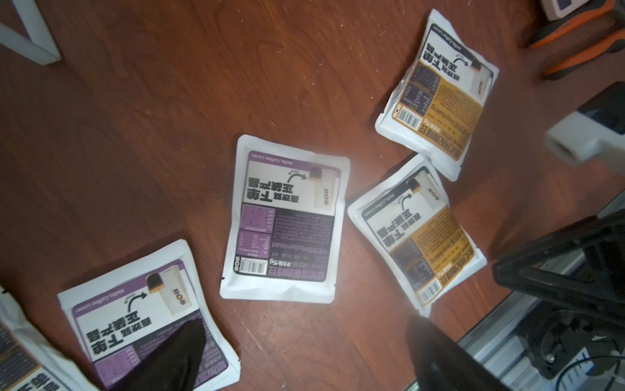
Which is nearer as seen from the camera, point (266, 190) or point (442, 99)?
point (266, 190)

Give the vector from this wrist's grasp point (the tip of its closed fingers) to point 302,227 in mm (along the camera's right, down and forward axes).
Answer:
(-5, -28, 100)

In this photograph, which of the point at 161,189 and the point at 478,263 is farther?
the point at 478,263

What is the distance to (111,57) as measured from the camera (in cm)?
16.6

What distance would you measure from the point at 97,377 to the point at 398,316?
0.856ft

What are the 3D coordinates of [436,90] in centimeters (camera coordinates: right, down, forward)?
(12.2, -9.8, 20.7)

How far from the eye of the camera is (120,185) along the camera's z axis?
17.0cm

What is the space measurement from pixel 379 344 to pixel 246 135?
0.225m

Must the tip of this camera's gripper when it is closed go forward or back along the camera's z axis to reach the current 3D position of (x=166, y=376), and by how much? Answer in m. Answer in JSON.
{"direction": "back", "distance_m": 0.032}

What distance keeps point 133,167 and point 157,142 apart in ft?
0.084

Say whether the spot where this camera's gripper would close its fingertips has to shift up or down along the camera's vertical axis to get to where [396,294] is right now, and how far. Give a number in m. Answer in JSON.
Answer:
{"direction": "down", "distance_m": 0.037}

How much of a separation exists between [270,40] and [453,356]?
0.733ft

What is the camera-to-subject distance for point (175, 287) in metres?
0.174

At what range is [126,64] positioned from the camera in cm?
16.8

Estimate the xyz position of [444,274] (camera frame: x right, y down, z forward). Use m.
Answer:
(0.129, 0.065, 0.206)

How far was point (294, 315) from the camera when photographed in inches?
7.92

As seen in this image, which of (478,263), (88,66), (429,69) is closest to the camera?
(88,66)

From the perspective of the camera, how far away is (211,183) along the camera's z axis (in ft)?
0.598

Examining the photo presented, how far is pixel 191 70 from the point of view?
0.176 metres

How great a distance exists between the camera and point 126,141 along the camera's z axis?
0.170m

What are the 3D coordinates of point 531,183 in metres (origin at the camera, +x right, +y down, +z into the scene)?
(0.249, -0.018, 0.244)

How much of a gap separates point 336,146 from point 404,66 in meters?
0.099

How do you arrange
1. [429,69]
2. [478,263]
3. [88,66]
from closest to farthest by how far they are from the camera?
[88,66], [429,69], [478,263]

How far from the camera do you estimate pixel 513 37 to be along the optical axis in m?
0.230

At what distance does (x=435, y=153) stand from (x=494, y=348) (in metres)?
0.217

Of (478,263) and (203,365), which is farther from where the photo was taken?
(478,263)

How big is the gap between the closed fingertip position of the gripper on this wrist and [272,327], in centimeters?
12.2
